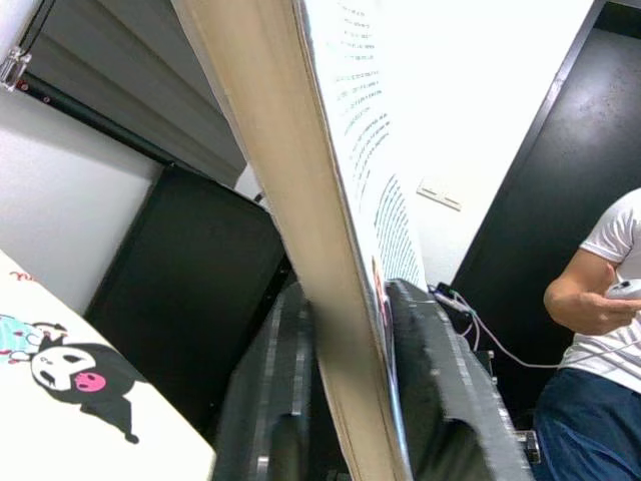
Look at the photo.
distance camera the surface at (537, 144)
about 126.0 centimeters
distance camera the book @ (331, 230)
about 7.6 centimeters
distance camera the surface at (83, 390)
about 39.9 centimeters
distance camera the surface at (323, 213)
about 7.5 centimeters
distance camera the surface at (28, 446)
about 31.2 centimeters
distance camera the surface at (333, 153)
about 7.0 centimeters
